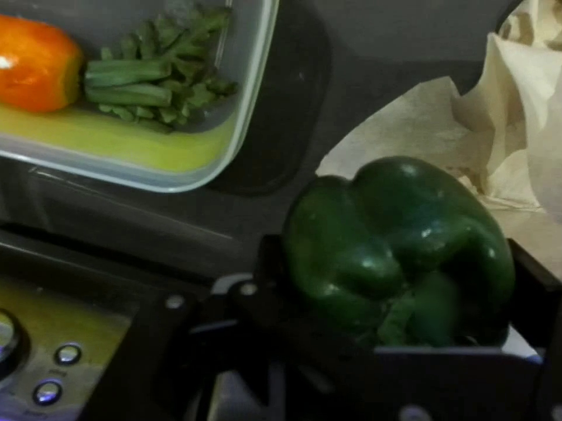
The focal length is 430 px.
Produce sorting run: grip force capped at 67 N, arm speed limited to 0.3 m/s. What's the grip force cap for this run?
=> 67 N
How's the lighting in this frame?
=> It's fairly dim, with a few bright reflections on shiny surfaces.
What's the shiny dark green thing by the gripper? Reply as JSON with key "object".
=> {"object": "bell pepper"}
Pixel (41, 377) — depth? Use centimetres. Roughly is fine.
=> 20 cm
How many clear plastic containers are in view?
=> just one
